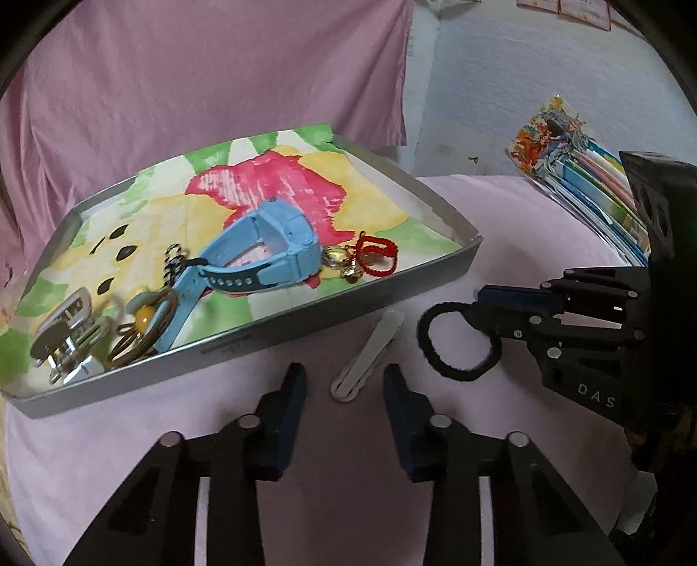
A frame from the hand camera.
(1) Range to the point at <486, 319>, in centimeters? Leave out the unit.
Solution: 14.4
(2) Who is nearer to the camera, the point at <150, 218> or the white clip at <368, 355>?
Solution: white clip at <368, 355>
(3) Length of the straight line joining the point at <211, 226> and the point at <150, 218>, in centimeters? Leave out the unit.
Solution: 8.2
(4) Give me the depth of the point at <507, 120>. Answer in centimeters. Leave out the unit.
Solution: 72.9
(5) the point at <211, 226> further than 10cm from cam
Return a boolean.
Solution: true
